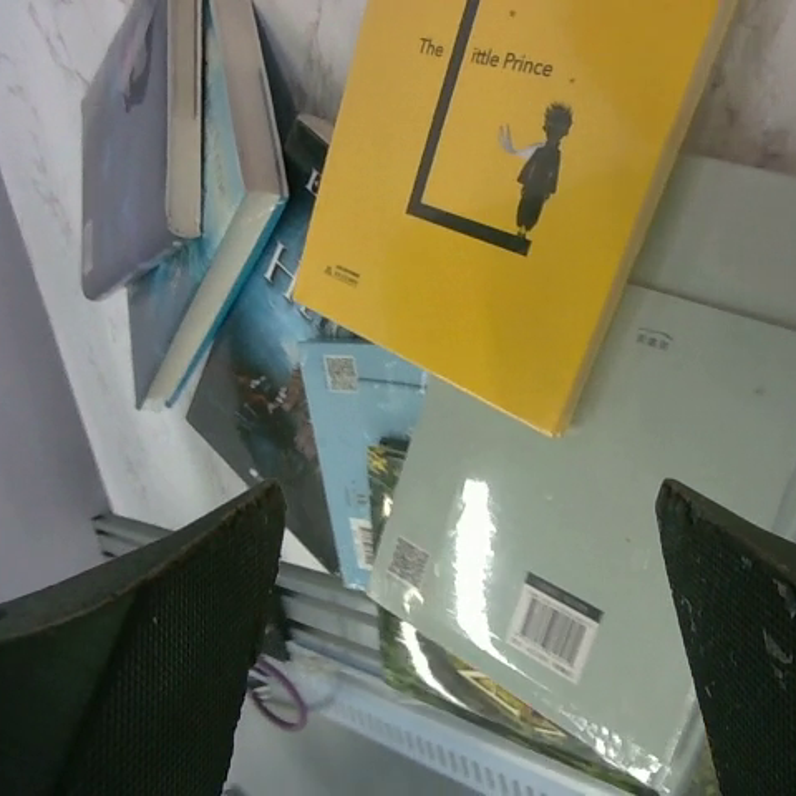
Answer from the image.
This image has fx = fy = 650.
In a left-right mirrored copy of the photo, which side of the teal book at (183, 299) is the yellow book at (509, 131) on, left or right? left
Which way could the yellow book at (509, 131) slide in the image and risk hitting the teal book at (183, 299), right or left? left
